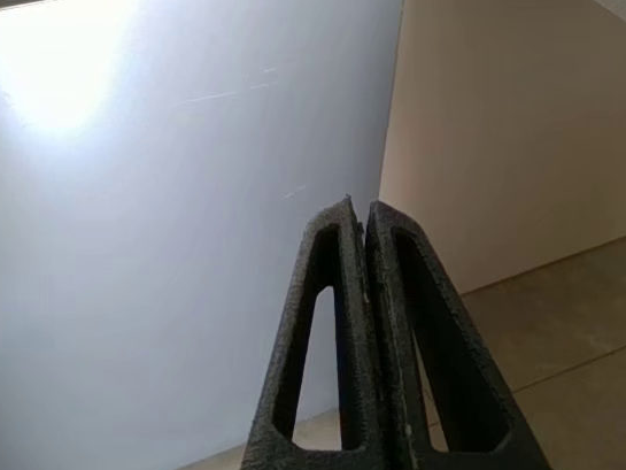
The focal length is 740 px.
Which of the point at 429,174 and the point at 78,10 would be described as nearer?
the point at 78,10

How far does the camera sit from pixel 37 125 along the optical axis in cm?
64.6

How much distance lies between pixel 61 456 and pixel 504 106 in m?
0.735

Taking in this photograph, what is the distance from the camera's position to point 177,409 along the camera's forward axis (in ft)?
3.274

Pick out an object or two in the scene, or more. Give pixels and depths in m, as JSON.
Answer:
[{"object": "bottom door panel", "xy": [45, 223], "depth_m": 0.714}]

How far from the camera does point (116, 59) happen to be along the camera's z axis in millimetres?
639

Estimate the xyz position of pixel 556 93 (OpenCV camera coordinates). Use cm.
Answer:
(32.8, -19.2, 102.3)

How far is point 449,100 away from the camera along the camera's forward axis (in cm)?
94.6

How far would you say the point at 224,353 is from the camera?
3.148ft

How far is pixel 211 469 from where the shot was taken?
1.123 m

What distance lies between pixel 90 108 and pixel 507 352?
866mm

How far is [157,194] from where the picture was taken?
29.49 inches

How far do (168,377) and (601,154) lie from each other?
2.376ft

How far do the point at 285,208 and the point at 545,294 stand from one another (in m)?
0.705

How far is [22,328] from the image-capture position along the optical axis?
789mm

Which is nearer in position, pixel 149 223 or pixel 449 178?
pixel 149 223

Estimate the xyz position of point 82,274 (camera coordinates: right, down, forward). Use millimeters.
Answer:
(-239, 39, 775)

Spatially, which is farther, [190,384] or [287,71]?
[190,384]
